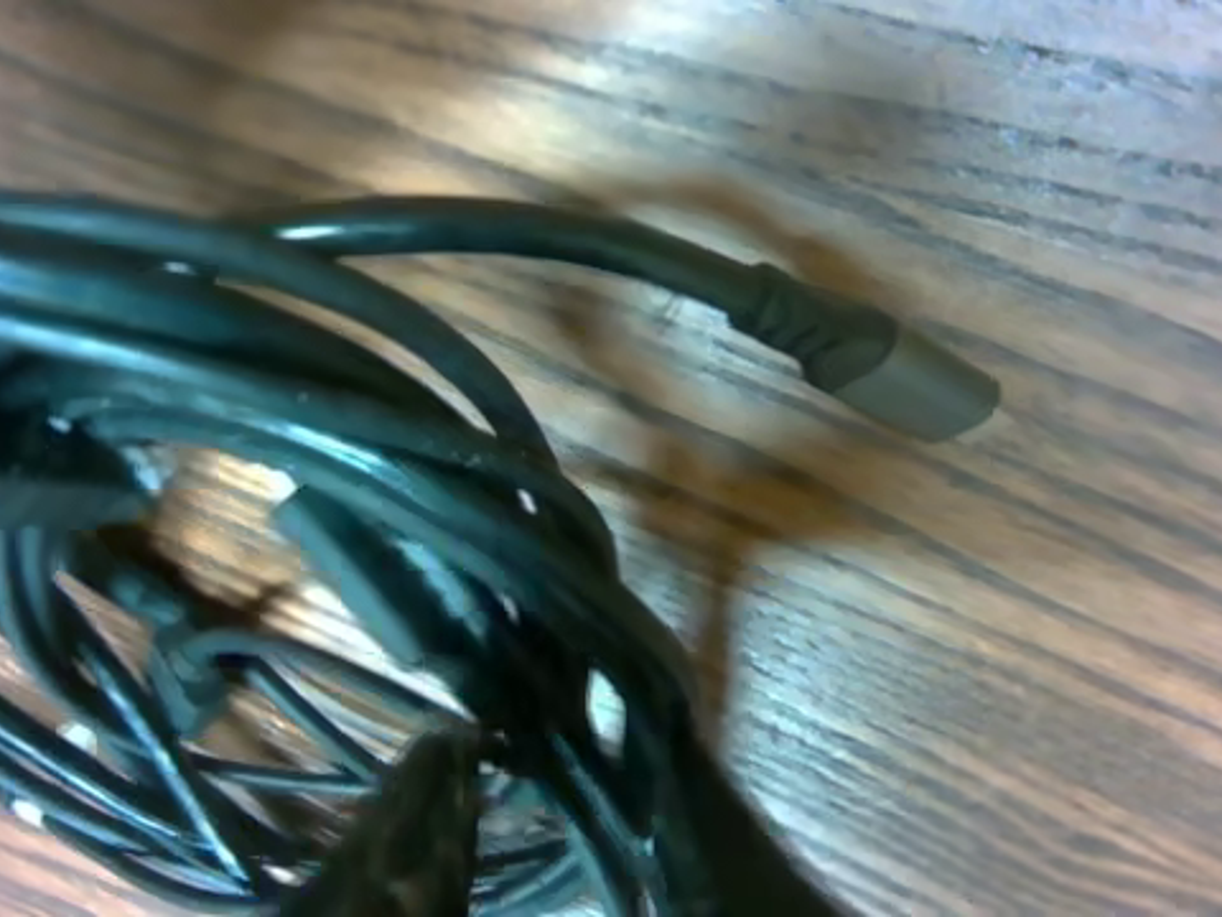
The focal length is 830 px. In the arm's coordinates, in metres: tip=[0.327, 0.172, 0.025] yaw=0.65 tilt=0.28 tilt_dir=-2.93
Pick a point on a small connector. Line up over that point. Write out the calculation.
Small connector: pixel (871, 360)
Spot straight below the gripper: (579, 751)
Gap right in the picture ≈ 0.030 m
Gap up in the picture ≈ 0.043 m
Picture right, in the arm's axes = (cos(yaw), sin(yaw)) = (cos(0.65), sin(0.65)) = (0.796, 0.605)
Picture up, in the arm's axes = (-sin(yaw), cos(yaw)) = (-0.605, 0.796)
Move = gap right × picture right + gap up × picture up = 0.030 × (0.796, 0.605) + 0.043 × (-0.605, 0.796) = (-0.002, 0.052) m
New position = tip + move = (0.327, 0.172) + (-0.002, 0.052) = (0.325, 0.224) m
Length of the move = √((-0.002)² + 0.052²) = 0.052 m
Lined up before the move (within 0.02 m)? 0.052 ≥ 0.02, so no
